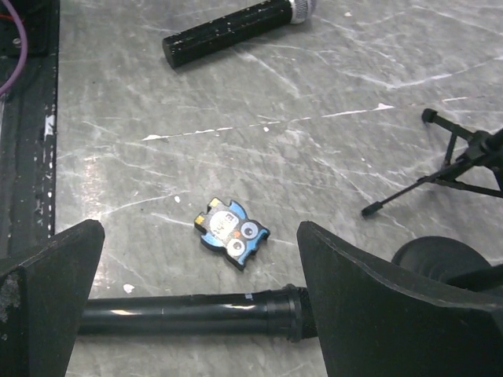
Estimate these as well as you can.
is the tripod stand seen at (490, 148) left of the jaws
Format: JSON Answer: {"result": false}
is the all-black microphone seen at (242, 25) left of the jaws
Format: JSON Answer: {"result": false}
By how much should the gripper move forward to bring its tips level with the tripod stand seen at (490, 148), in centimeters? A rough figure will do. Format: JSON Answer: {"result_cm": 15}
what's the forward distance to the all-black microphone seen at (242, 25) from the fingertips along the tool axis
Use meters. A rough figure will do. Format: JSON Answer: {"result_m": 0.38}
